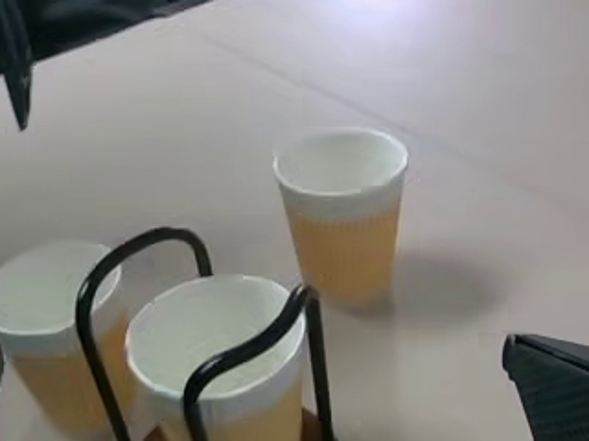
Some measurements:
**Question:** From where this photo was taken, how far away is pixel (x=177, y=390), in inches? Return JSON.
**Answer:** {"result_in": 10.6}

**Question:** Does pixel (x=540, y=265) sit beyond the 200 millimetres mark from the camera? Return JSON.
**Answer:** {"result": true}

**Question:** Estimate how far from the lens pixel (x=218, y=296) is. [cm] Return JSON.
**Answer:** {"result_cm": 29.6}

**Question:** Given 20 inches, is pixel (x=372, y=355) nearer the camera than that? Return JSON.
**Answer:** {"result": true}

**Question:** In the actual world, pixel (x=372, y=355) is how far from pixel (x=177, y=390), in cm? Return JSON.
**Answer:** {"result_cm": 14.8}

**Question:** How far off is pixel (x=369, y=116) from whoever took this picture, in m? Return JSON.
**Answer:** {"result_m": 0.627}

